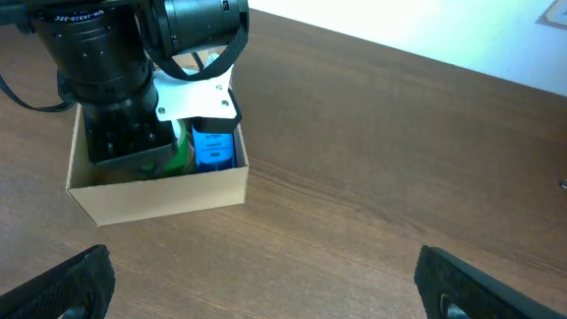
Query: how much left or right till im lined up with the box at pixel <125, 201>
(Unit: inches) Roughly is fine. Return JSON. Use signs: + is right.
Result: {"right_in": -7}
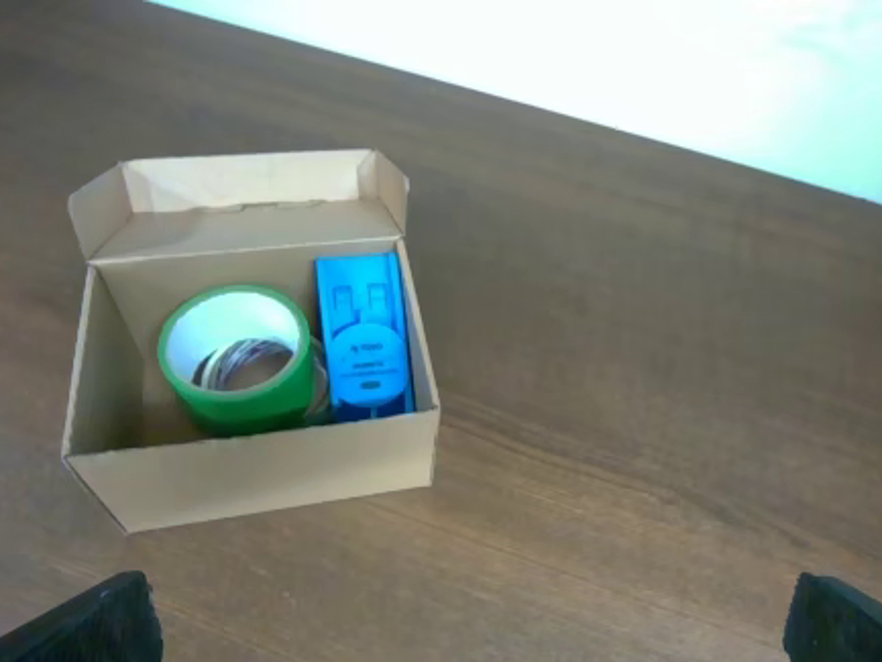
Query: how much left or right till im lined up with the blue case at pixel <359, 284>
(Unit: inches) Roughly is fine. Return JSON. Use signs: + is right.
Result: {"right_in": -3}
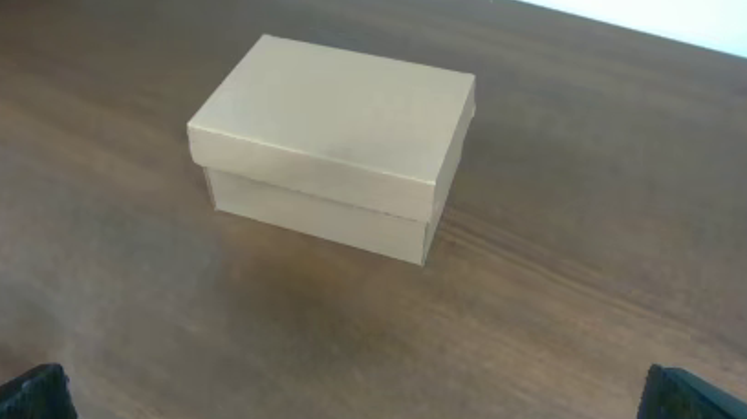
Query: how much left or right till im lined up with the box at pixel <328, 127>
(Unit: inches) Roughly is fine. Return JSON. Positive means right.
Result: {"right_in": -1}
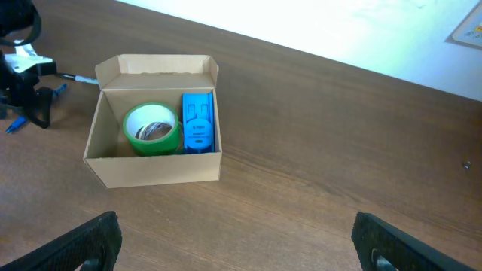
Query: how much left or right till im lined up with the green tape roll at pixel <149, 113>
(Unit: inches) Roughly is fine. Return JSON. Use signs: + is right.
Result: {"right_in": -6}
